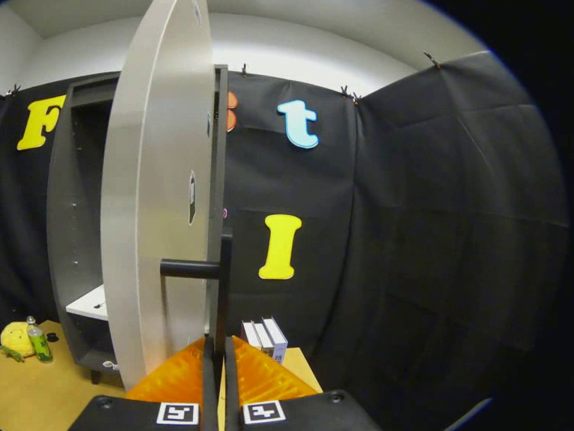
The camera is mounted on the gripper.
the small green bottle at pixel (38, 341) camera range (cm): 32.9
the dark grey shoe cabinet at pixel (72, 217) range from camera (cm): 38.7
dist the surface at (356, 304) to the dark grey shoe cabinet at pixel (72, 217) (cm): 98.4
